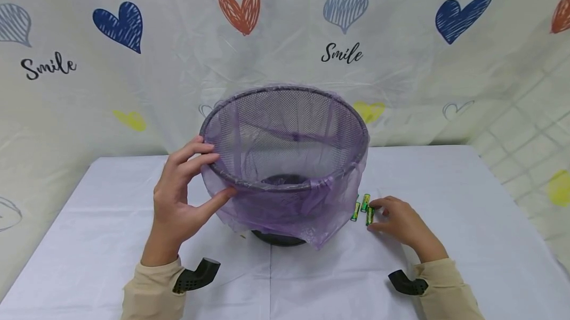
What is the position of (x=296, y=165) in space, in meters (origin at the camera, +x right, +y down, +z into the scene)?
(0.026, 0.014, 0.544)

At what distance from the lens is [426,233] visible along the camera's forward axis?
1.371 feet

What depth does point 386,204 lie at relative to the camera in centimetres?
48.5

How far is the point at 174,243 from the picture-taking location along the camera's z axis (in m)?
0.323

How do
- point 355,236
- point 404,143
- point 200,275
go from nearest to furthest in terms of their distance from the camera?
point 200,275 → point 355,236 → point 404,143

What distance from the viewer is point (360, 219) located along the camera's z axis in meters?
0.528

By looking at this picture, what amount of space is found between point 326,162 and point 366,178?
0.198 m

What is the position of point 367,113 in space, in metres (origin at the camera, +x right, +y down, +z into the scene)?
(0.208, -0.132, 0.625)

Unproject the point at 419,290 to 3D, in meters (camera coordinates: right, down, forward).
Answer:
(0.211, 0.228, 0.379)

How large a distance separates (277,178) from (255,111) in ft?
0.642

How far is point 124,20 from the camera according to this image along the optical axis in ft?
1.448

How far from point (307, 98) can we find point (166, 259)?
0.335 metres

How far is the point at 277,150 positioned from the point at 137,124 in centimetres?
36.3

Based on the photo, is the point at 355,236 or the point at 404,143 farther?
the point at 404,143

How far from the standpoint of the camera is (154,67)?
0.515 metres

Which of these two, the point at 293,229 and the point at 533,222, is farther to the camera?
the point at 533,222

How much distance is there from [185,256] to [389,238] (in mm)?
413

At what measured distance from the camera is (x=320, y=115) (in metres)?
0.443

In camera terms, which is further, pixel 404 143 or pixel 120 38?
pixel 404 143

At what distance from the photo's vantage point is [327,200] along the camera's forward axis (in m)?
0.304

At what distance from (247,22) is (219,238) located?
18.77 inches

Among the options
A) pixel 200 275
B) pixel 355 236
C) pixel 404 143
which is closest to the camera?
pixel 200 275

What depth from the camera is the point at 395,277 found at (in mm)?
406
